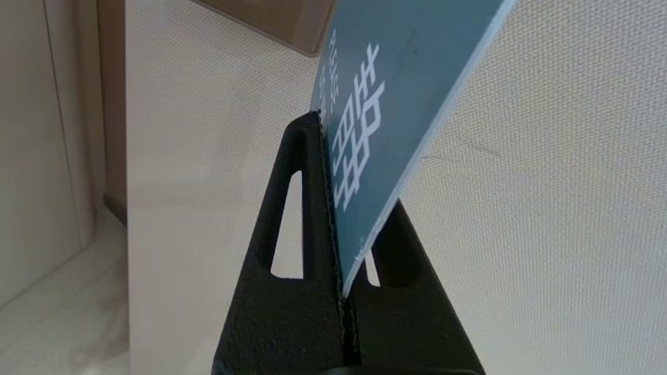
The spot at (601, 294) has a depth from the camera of 8.6in.
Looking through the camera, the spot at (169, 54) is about 9.4in away.
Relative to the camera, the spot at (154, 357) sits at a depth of 22.3in.
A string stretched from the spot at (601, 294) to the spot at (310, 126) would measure 6.3in.
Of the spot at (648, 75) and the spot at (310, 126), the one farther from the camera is the spot at (648, 75).
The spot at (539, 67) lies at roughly 6.5in from the camera.
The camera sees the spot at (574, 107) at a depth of 6.7in.
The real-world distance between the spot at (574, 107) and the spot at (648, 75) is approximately 0.9in.
